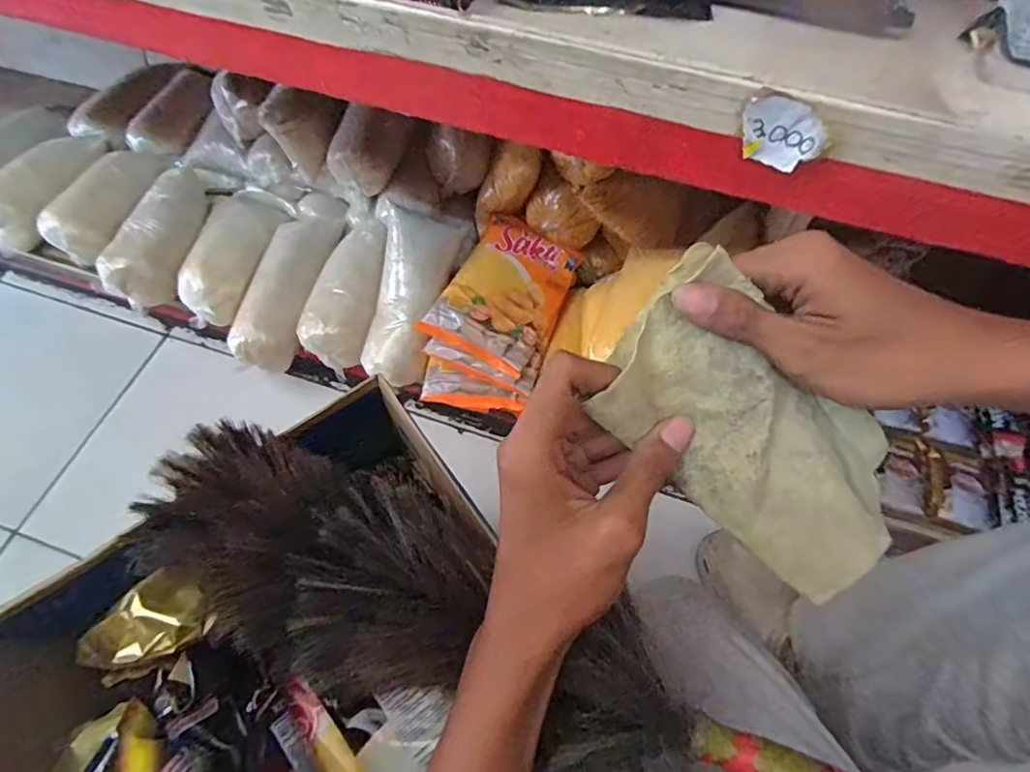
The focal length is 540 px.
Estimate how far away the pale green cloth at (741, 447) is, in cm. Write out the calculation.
Edge pixels: (633, 321), (890, 544)
True size ≈ 15.7 cm
Apparent size = √((890 - 633)² + (544 - 321)²) = 340 px
Depth = focal length · true size / apparent size = 540 · 15.7 / 340 = 24.9 cm
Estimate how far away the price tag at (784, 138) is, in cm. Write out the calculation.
Edge pixels: (741, 133), (827, 133)
True size ≈ 4.4 cm
Apparent size = 827 - 741 = 86 px
Depth = focal length · true size / apparent size = 540 · 4.4 / 86 = 27.6 cm
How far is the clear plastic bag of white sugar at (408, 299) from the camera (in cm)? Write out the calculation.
Edge pixels: (421, 211), (403, 387)
True size ≈ 21.6 cm
Apparent size = √((421 - 403)² + (387 - 211)²) = 177 px
Depth = focal length · true size / apparent size = 540 · 21.6 / 177 = 65.9 cm
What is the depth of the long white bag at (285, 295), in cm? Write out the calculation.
Edge pixels: (316, 217), (258, 368)
True size ≈ 20.2 cm
Apparent size = √((316 - 258)² + (368 - 217)²) = 162 px
Depth = focal length · true size / apparent size = 540 · 20.2 / 162 = 67.3 cm
